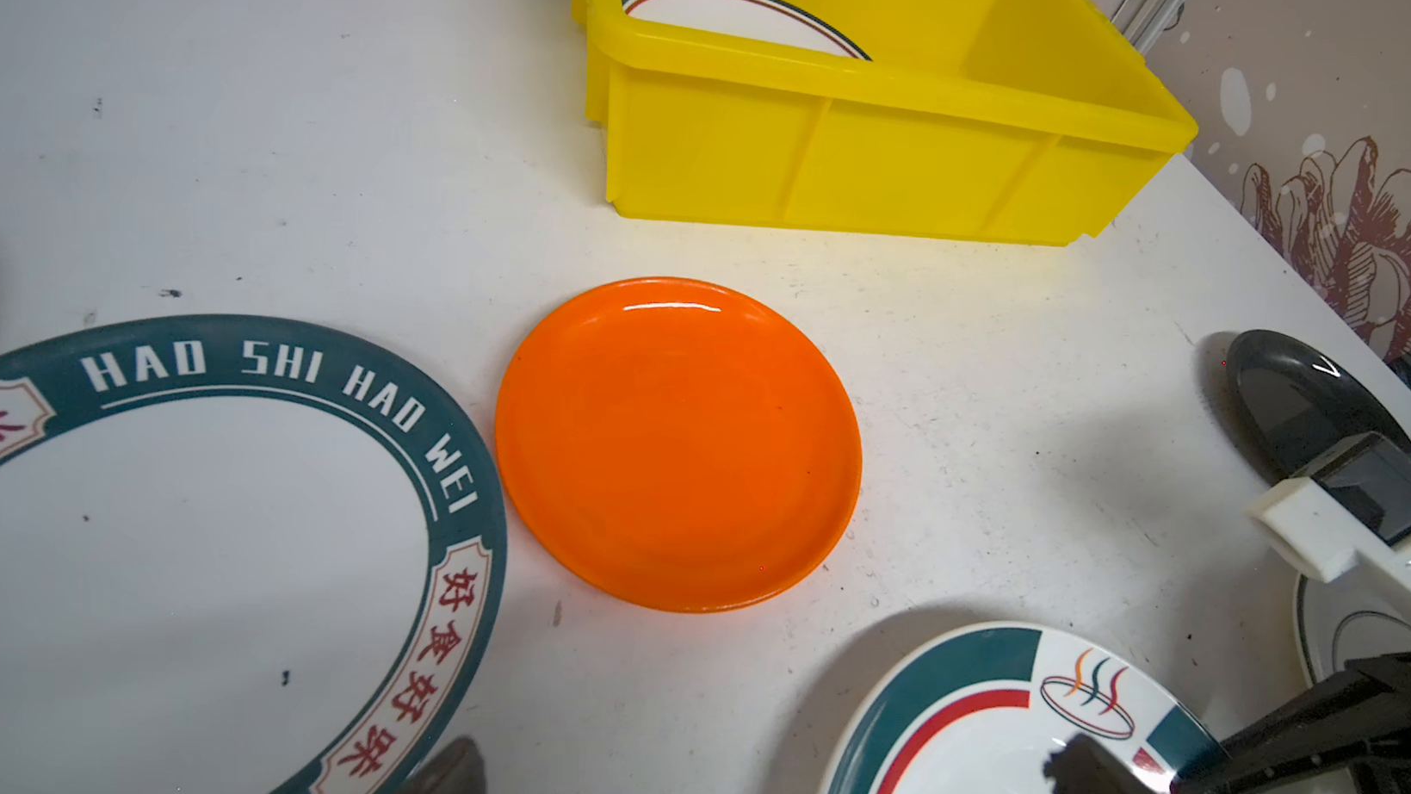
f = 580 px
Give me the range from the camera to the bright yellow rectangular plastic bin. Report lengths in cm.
roughly 32.0 centimetres

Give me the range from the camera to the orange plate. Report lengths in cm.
roughly 25.5 centimetres

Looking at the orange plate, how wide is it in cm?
roughly 14.9 centimetres

